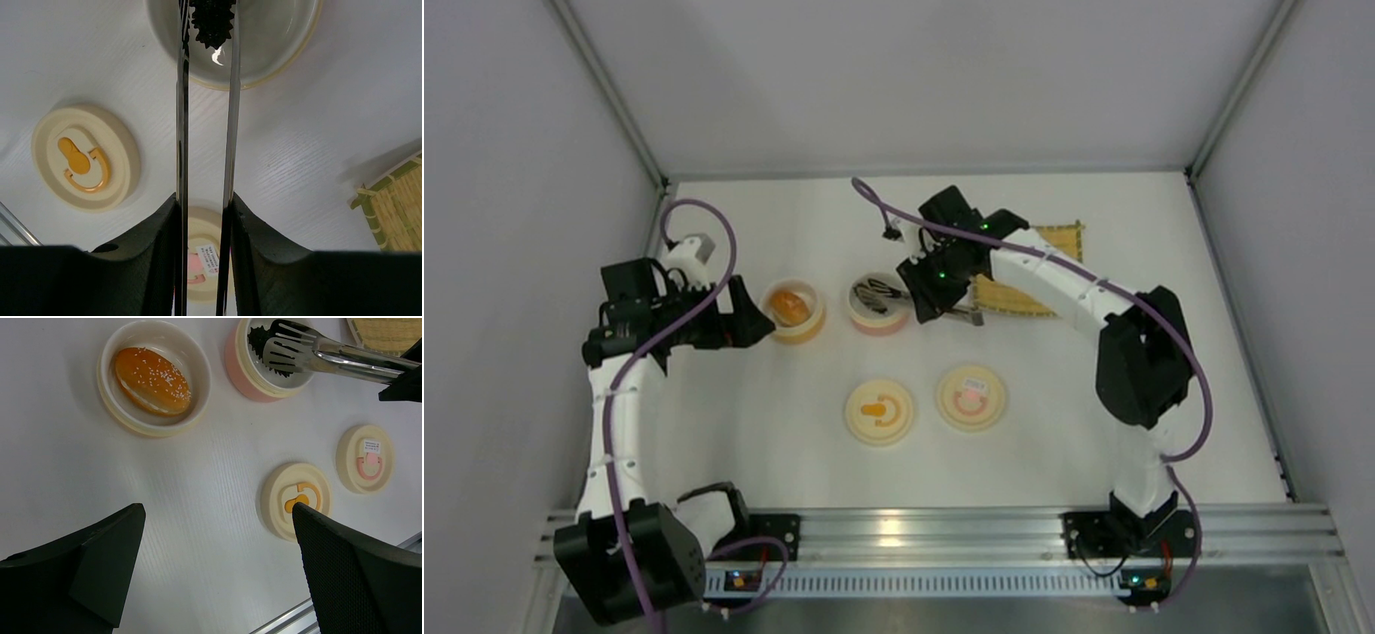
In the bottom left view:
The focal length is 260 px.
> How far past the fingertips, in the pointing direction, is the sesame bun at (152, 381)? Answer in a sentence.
Only counting the approach direction, the sesame bun at (152, 381) is forward of the fingertip plane by 0.143 m.
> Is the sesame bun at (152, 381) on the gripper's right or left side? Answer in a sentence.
To line up with the sesame bun at (152, 381), the gripper must shift left.
